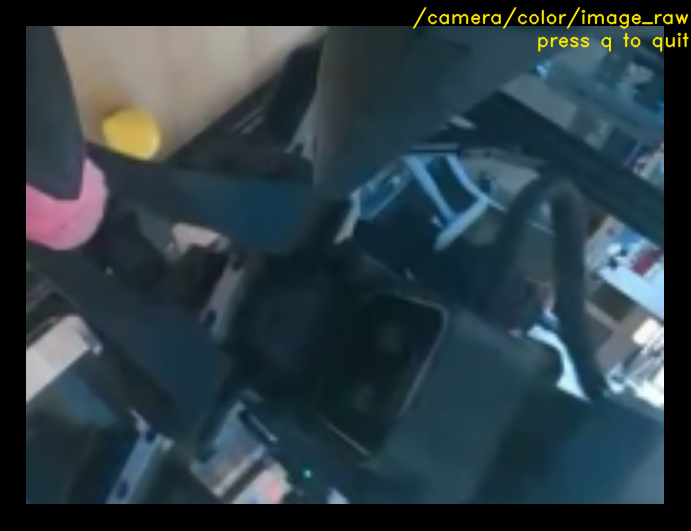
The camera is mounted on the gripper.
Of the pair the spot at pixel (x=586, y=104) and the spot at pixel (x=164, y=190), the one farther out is the spot at pixel (x=586, y=104).
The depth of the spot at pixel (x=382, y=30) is sixty-six millimetres.
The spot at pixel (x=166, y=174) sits one hundred eighty-seven millimetres from the camera.
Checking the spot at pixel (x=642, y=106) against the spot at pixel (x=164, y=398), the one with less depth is the spot at pixel (x=164, y=398).
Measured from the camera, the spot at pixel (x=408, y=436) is one hundred sixty-nine millimetres away.
